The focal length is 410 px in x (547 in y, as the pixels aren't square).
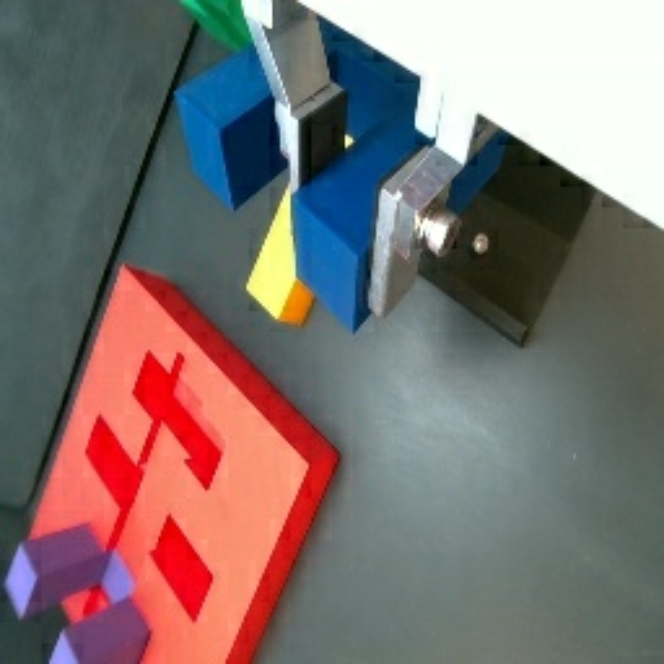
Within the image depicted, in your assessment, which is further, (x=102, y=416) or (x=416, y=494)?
(x=102, y=416)

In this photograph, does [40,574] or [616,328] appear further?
[40,574]

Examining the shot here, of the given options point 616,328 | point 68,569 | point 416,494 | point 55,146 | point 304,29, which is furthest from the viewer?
point 55,146

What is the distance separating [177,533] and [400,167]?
32.5 cm

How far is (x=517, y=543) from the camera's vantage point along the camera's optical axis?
258mm

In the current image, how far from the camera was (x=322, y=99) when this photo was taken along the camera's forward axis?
0.467 ft

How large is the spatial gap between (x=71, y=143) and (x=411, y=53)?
44.7 centimetres

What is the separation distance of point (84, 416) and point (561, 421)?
1.286ft

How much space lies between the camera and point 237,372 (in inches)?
12.85

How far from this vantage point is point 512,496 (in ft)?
0.857

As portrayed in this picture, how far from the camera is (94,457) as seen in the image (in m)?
0.377

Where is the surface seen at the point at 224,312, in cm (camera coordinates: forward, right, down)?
(37.8, -9.3, -1.6)

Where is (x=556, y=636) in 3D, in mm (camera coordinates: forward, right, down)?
(244, 141, 138)

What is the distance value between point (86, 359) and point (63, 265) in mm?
82

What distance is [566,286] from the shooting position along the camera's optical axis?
25.6 cm

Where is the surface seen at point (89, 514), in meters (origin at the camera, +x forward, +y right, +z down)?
(0.363, -0.212, 0.122)

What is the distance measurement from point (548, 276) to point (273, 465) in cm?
20.3

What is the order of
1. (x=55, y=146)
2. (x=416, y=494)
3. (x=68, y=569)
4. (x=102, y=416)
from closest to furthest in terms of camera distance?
1. (x=416, y=494)
2. (x=68, y=569)
3. (x=102, y=416)
4. (x=55, y=146)

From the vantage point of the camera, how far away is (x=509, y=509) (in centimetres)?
26.1

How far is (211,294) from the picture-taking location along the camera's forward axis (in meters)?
0.387

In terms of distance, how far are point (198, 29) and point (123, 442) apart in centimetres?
32.2

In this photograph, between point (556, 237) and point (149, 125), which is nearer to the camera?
point (556, 237)

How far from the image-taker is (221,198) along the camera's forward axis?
0.196m
